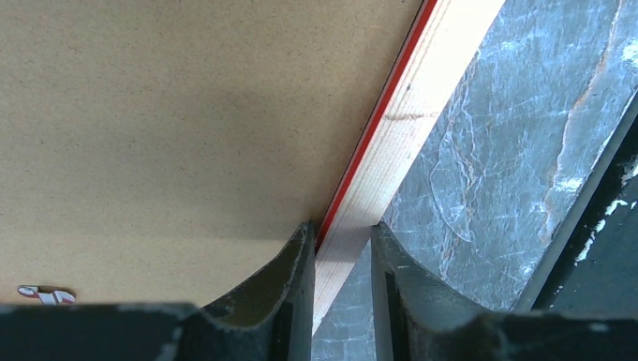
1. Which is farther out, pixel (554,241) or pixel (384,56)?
Pixel (554,241)
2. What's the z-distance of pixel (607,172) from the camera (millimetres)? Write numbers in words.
One hundred forty-five millimetres
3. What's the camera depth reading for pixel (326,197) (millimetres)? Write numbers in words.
One hundred forty-four millimetres
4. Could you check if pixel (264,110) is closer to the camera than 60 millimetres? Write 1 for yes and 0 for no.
0
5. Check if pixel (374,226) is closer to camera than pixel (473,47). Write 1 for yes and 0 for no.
0
